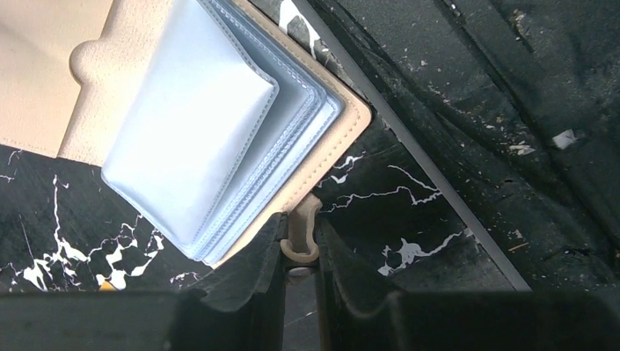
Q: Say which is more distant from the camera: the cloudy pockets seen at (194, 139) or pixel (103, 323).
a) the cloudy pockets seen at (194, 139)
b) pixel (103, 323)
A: a) the cloudy pockets seen at (194, 139)
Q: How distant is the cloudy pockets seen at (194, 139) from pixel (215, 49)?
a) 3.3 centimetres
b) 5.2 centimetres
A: a) 3.3 centimetres
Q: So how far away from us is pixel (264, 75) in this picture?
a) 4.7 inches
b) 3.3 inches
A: a) 4.7 inches
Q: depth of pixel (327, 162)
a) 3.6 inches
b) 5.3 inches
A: b) 5.3 inches
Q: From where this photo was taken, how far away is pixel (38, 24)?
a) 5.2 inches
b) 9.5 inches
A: a) 5.2 inches
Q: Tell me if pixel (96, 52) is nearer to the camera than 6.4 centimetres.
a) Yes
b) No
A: b) No
